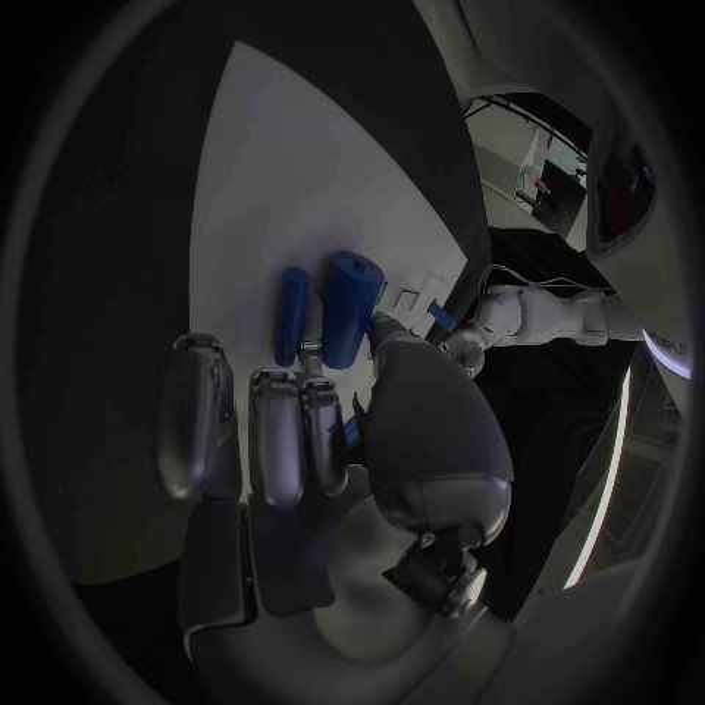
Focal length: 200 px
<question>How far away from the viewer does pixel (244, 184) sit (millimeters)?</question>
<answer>63 millimeters</answer>
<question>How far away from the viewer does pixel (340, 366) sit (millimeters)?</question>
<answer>133 millimeters</answer>
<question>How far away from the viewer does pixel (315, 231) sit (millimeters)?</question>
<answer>98 millimeters</answer>
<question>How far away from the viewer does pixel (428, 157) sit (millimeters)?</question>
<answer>116 millimeters</answer>
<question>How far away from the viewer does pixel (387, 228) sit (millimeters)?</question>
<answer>133 millimeters</answer>
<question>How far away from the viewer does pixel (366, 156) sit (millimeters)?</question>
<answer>89 millimeters</answer>
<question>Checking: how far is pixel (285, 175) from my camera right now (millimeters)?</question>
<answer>72 millimeters</answer>
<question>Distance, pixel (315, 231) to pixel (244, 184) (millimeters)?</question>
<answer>43 millimeters</answer>
